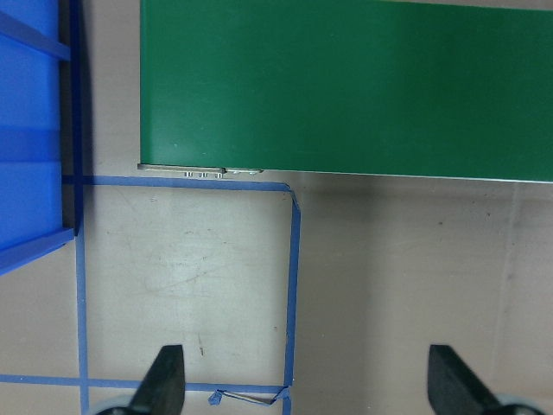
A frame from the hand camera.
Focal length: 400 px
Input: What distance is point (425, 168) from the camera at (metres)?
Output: Estimated at 0.367 m.
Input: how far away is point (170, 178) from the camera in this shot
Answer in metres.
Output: I'd say 0.438 m.
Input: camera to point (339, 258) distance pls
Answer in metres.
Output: Close to 0.451 m.
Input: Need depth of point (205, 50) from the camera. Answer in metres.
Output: Its depth is about 0.353 m.
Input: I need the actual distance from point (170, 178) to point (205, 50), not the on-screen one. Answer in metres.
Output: The distance is about 0.147 m.
